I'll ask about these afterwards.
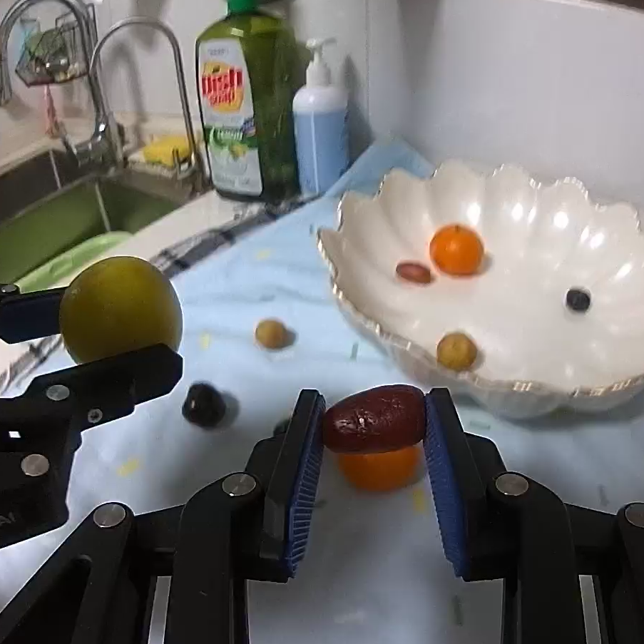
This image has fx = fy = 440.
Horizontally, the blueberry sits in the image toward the right.
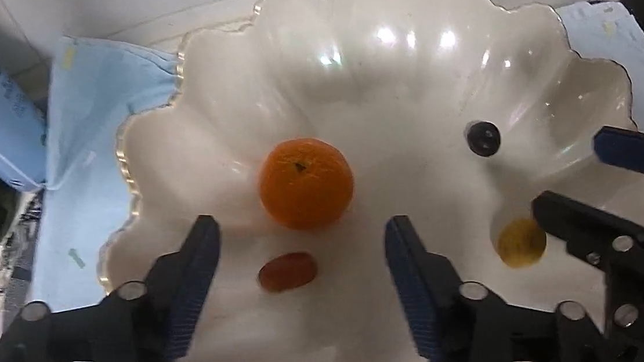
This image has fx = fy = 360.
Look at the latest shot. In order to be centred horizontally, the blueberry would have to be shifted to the left.
